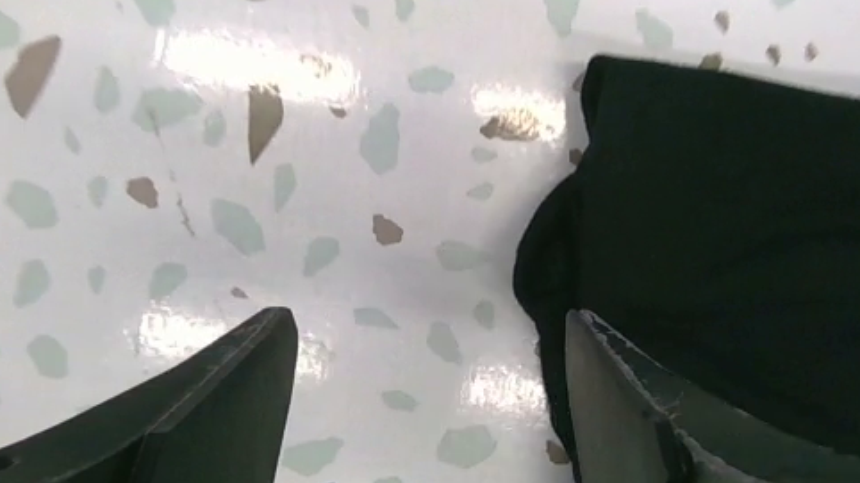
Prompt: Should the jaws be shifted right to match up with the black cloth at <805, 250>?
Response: Yes.

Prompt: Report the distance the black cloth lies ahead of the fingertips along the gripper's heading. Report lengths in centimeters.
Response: 5.3 centimetres from the fingertips.

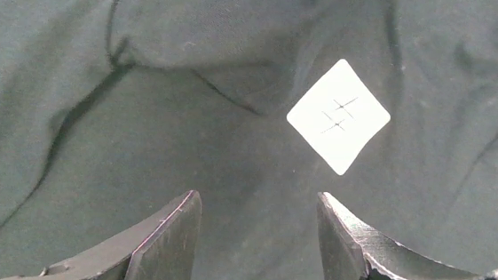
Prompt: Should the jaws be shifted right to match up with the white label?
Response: Yes.

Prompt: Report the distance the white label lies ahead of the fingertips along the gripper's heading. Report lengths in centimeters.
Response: 6.6 centimetres from the fingertips.

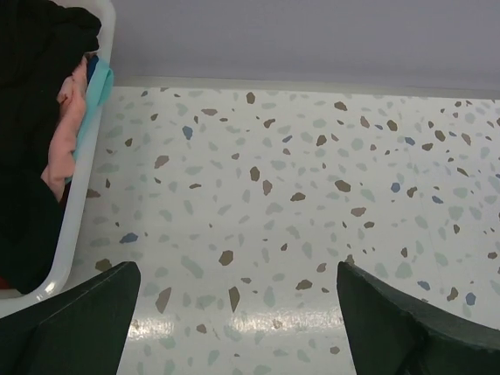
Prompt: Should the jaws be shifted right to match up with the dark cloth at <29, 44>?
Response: No.

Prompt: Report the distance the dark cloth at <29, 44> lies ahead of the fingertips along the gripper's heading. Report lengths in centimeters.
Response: 22.2 centimetres from the fingertips.

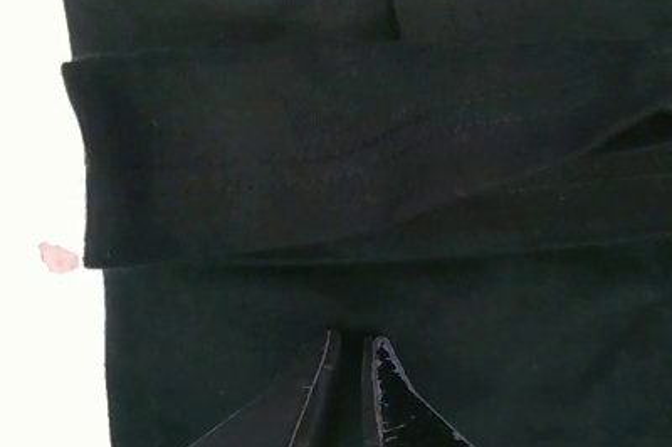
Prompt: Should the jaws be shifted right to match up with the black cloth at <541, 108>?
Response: Yes.

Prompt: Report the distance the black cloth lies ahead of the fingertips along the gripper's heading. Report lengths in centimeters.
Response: 2.9 centimetres from the fingertips.

